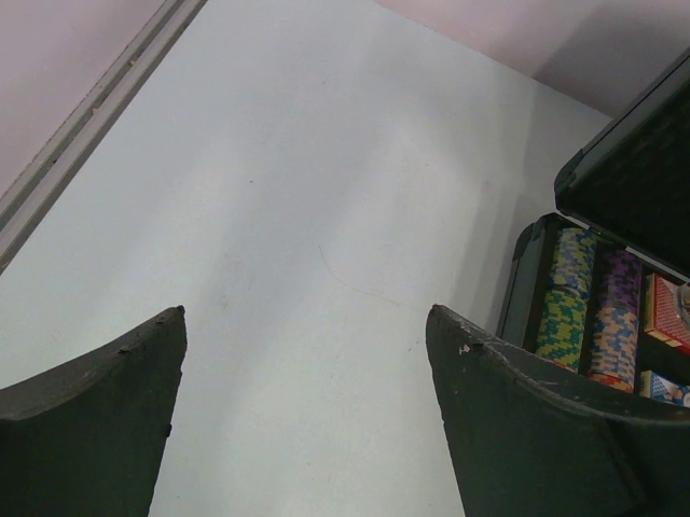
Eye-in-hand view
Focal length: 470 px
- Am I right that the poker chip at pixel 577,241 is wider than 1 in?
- yes
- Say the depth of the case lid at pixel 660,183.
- roughly 0.413 m
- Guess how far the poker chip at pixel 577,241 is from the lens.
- roughly 0.446 m
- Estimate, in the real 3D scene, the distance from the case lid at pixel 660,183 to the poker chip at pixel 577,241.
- roughly 0.083 m
